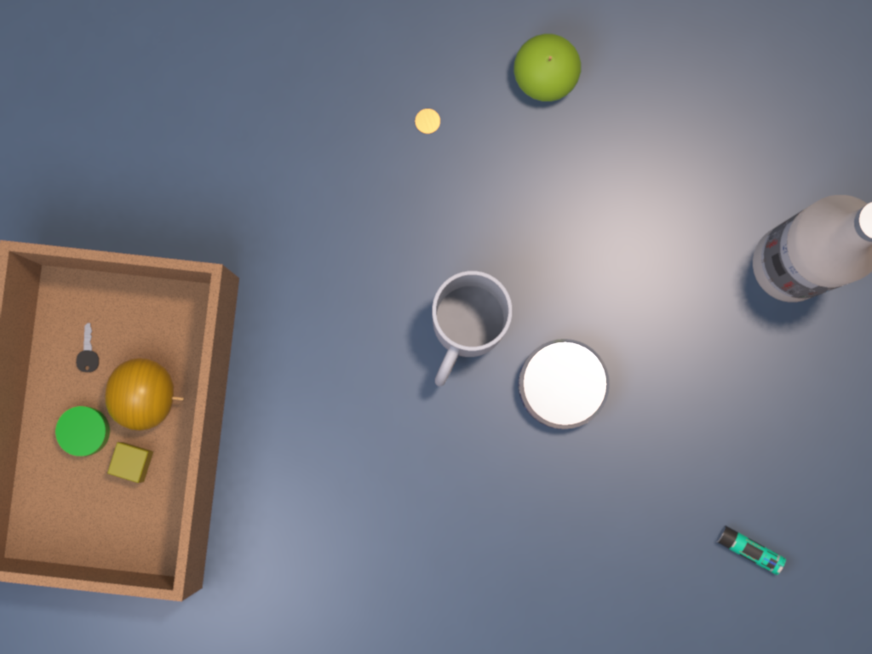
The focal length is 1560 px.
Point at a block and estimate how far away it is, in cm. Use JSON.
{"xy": [130, 462], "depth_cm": 147.2}
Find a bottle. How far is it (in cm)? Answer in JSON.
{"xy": [816, 249], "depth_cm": 131.0}
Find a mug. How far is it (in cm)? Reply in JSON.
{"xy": [469, 317], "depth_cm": 151.1}
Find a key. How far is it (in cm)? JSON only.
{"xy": [87, 353], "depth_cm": 150.6}
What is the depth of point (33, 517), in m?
1.50
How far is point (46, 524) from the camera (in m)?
1.50
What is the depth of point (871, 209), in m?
1.22
